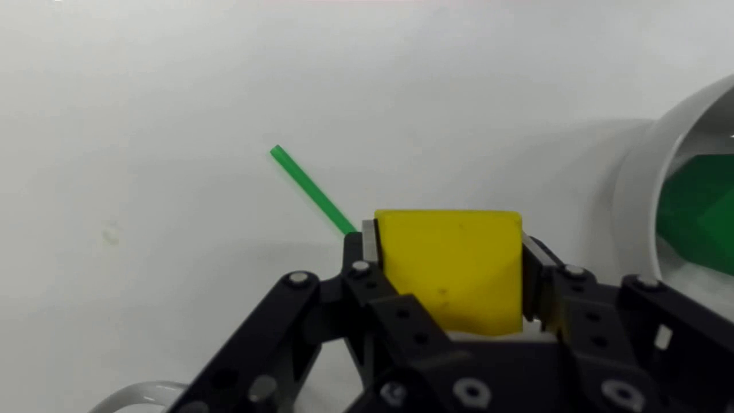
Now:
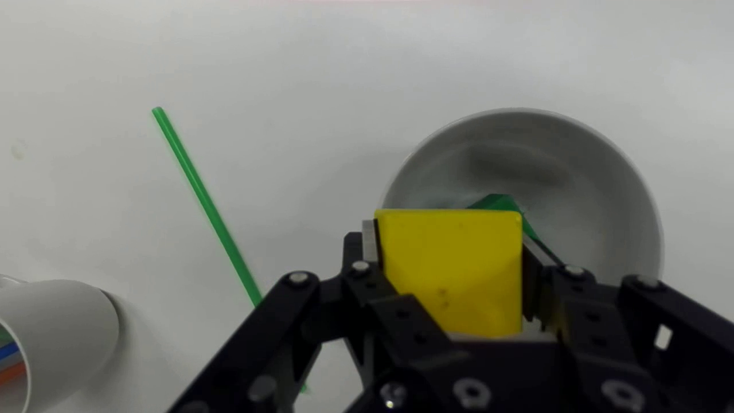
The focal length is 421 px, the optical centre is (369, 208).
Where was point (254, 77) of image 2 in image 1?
[385, 87]
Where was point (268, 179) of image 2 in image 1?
[426, 200]
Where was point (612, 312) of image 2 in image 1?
on the gripper
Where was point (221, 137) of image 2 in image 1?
[360, 165]
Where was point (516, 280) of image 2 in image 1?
on the gripper
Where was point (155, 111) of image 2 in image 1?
[273, 151]
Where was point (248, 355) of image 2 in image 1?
on the gripper
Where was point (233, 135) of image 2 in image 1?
[374, 159]
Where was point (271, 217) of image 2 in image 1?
hidden
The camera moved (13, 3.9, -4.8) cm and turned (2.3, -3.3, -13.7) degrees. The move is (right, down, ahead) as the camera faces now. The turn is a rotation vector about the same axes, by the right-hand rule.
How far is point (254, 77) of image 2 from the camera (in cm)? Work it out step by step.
In image 1: (385, 87)
Lens distortion: small
Corrected for the turn = (385, 87) rotated by (-2.3, 3.3, 13.7) degrees = (435, 114)
Shift in x = 435 - 254 = 181 px
Pixels from centre = 435 - 369 = 66 px
Depth = (focal length * move right - pixels from centre * move ahead) / shift = (421 * 13 - 66 * (-4.8)) / 181 = (5473 - (-316.8)) / 181 = 5789.8 / 181 = 32.0 cm
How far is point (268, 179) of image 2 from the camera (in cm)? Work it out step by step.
In image 1: (426, 200)
Lens distortion: small
Corrected for the turn = (426, 200) rotated by (-2.3, 3.3, 13.7) degrees = (449, 234)
Shift in x = 449 - 268 = 181 px
Pixels from centre = 449 - 369 = 80 px
Depth = (focal length * move right - pixels from centre * move ahead) / shift = (421 * 13 - 80 * (-4.8)) / 181 = (5473 - (-384)) / 181 = 5857 / 181 = 32.4 cm
